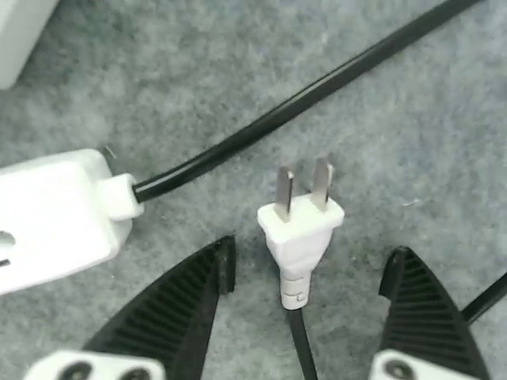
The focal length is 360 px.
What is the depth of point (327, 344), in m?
0.135
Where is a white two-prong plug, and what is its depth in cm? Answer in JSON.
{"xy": [300, 225], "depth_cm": 10.5}
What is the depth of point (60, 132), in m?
0.100
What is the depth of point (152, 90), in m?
0.099
